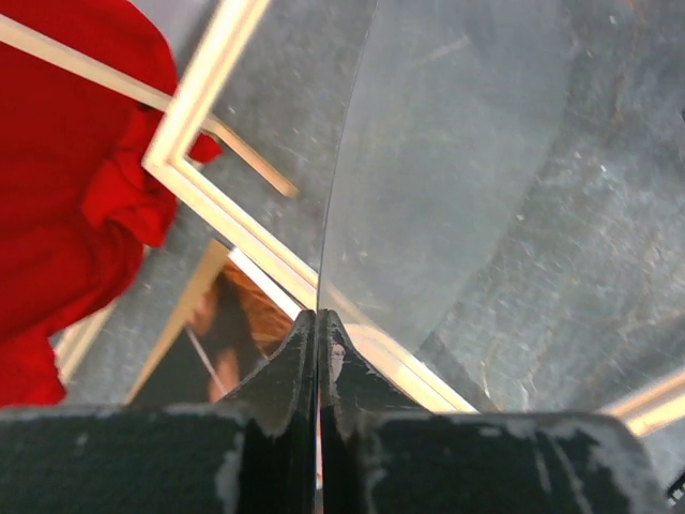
Work out how far the surface at (510, 285) is from the camera's viewpoint. No need to be exact. Around 44 centimeters.
How much distance separates the camera from the surface at (521, 101)? No need to be exact. Around 43 centimeters.
Please tell me whether the surface at (311, 244) or the surface at (634, 258) is farther from the camera. The surface at (311, 244).
What's the camera's distance to the surface at (534, 27)? No need to be exact. Around 43 centimeters.
Guess how far the surface at (545, 181) is from the lens. No need to be exact. Around 43 centimeters.
distance camera the surface at (126, 106)
No need to be exact. Around 48 centimeters.
